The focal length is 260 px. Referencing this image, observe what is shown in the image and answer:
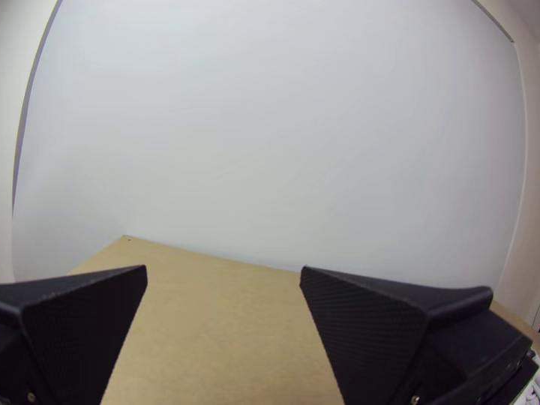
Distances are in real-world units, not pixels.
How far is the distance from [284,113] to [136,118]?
330 mm

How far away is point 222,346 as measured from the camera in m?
0.277

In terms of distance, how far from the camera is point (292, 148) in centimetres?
56.4

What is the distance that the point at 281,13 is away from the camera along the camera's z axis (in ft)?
1.689

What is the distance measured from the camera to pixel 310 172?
22.76 inches

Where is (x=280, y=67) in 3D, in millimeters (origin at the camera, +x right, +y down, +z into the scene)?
(35, -305, 535)

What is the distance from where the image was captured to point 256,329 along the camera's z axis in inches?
13.06

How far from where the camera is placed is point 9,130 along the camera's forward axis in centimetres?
43.4

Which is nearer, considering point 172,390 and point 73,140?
point 172,390

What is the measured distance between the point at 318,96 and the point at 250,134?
0.185 metres

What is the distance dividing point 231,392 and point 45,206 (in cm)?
64.0

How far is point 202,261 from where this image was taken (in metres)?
0.514

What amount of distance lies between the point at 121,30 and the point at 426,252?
102.9 cm

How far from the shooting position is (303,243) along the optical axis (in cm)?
60.0

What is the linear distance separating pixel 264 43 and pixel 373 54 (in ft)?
0.953

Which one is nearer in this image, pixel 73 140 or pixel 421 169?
pixel 73 140

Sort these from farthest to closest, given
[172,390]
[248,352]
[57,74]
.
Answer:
[57,74] → [248,352] → [172,390]

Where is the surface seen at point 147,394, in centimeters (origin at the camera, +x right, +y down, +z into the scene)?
(-10.2, 17.7, 16.8)

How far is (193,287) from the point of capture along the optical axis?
399 millimetres

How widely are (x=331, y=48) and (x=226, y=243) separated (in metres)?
0.537

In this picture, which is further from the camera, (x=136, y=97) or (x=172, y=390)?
(x=136, y=97)

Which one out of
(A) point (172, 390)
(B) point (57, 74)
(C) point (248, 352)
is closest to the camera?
(A) point (172, 390)

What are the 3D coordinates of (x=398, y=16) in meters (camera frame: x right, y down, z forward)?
(0.416, -0.543, 0.553)
